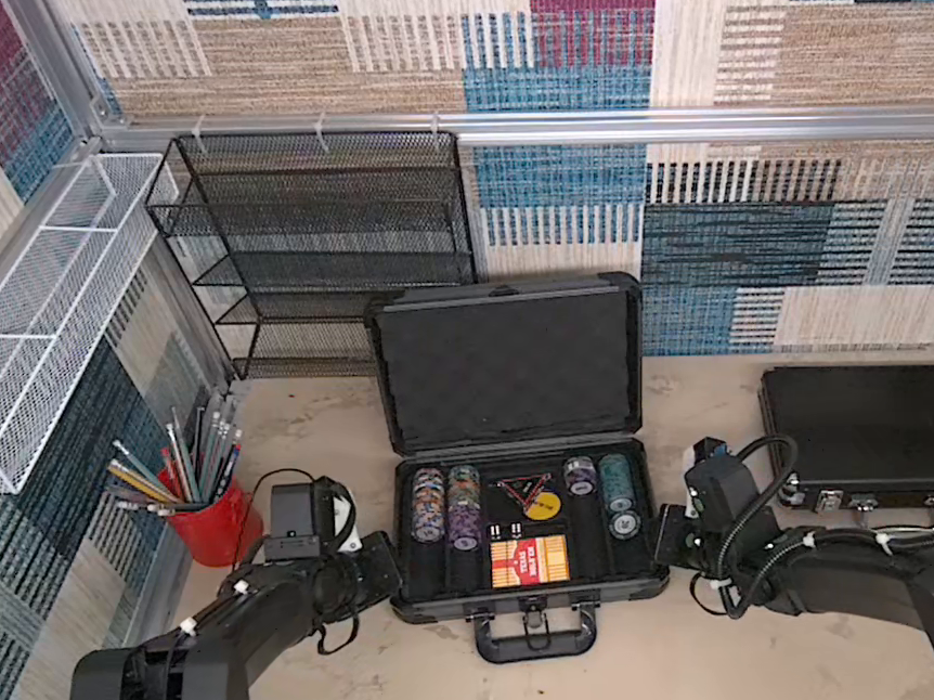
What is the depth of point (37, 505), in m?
0.855
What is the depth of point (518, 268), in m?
1.143
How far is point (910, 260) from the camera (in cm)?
115.0
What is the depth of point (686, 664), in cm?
93.4
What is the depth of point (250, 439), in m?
1.155
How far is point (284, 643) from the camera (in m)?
0.635
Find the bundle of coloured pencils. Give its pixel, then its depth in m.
(196, 465), 0.978 m
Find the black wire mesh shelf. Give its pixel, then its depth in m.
(257, 211), 1.062 m
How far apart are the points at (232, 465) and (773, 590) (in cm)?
62.9
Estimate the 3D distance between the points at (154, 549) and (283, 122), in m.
0.572
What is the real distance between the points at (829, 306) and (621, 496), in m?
0.449
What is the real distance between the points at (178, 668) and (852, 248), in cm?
97.3
